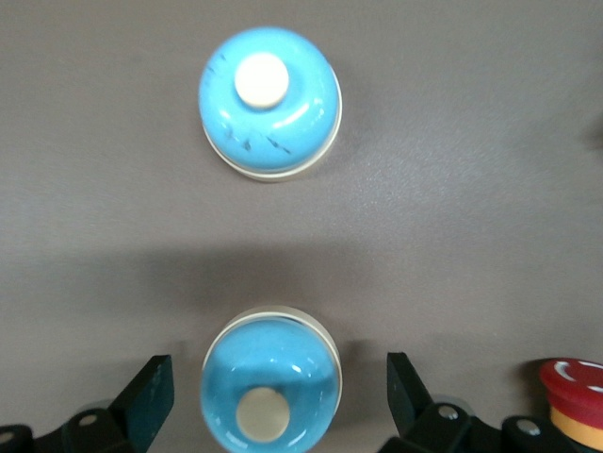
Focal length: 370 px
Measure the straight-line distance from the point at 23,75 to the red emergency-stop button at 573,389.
286 millimeters

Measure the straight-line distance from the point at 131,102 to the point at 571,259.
224 millimeters

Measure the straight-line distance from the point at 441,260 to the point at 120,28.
191 millimeters

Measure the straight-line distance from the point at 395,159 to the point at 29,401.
214 millimeters

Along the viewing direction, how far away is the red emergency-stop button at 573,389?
147 millimeters

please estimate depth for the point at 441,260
172 millimeters

